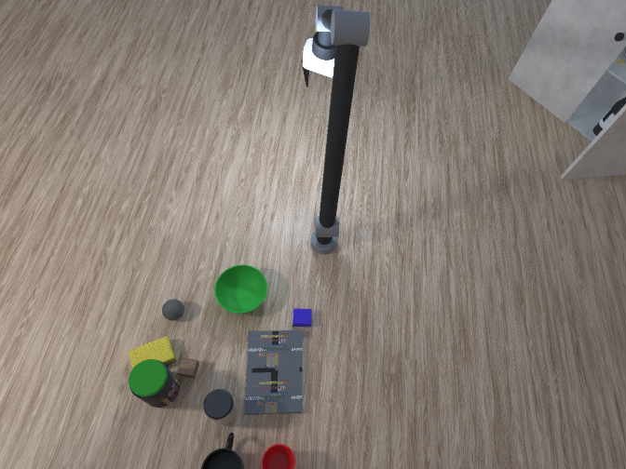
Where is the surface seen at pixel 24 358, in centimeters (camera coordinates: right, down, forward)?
(-72.0, 31.2, 116.7)

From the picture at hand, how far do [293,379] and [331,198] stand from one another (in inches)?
18.88

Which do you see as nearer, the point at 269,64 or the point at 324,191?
the point at 324,191

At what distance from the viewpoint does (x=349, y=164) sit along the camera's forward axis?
5.064ft

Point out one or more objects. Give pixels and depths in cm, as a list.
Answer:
- block (188, 368): 113.9 cm
- sponge (154, 351): 115.8 cm
- mug (224, 458): 107.5 cm
- book (274, 372): 116.6 cm

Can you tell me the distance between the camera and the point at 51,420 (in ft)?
3.61

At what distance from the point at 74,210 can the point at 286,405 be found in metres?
0.86

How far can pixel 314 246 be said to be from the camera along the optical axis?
1341 millimetres

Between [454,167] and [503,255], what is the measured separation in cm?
36.9

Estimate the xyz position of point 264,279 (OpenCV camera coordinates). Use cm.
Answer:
(-13.5, 12.6, 126.3)

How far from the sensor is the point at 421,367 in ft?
3.97

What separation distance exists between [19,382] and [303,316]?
710 millimetres

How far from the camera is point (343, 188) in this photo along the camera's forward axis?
4.891 ft

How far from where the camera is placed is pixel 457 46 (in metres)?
1.91

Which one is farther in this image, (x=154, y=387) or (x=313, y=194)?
(x=313, y=194)

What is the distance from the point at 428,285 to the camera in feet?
4.38

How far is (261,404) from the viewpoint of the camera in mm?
1126

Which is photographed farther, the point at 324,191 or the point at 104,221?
the point at 104,221
